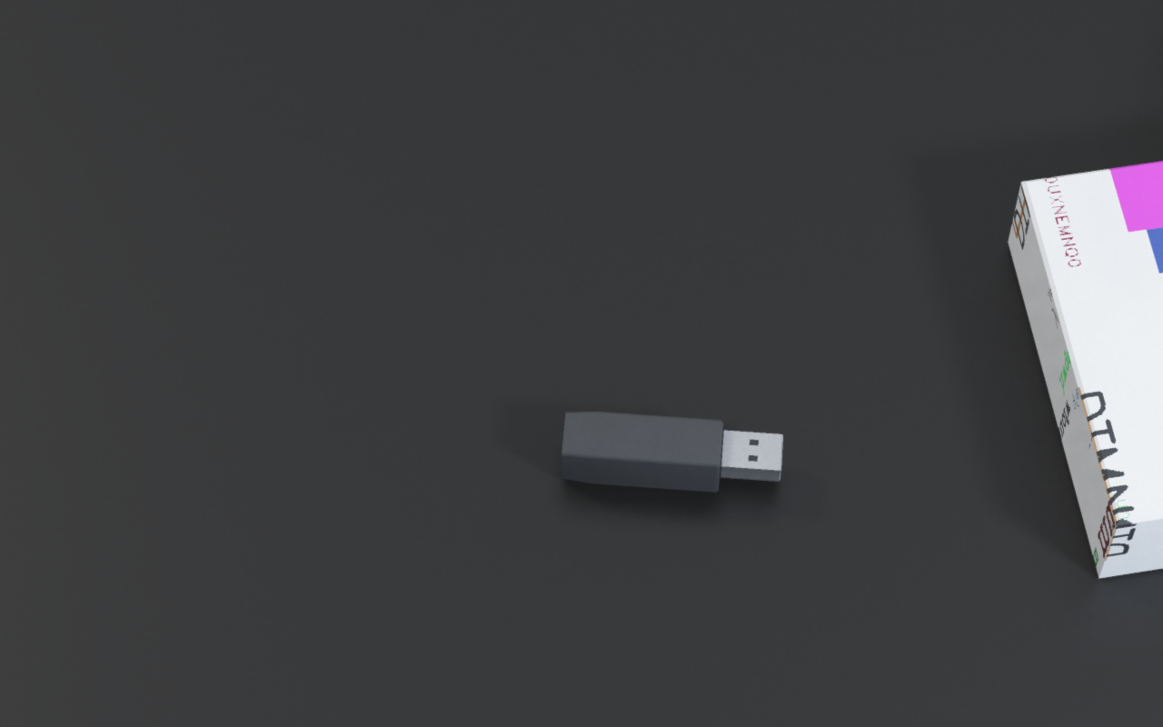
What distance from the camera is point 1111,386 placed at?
626mm

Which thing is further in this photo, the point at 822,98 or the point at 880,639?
the point at 822,98

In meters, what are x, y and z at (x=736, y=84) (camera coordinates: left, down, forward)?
(-0.033, -0.059, 0.690)

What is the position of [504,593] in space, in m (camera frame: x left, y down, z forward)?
(0.015, 0.045, 0.633)

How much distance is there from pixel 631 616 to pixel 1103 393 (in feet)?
0.332

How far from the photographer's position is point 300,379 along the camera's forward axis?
2.152 ft

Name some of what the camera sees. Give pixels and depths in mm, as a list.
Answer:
- plug (664, 452): 634 mm

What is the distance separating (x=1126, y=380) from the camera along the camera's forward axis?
2.056 ft

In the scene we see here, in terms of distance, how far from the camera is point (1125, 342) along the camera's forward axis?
24.84 inches

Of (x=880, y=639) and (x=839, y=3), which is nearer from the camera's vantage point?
(x=880, y=639)

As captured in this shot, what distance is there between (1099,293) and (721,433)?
7.9 centimetres

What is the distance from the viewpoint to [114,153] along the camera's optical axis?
2.238 ft

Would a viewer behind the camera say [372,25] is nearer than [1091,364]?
No

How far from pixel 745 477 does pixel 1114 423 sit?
0.239ft

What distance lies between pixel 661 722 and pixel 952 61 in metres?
0.165

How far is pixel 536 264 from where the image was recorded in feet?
2.194

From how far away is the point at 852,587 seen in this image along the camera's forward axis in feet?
2.078

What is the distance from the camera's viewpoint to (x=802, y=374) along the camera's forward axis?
656mm
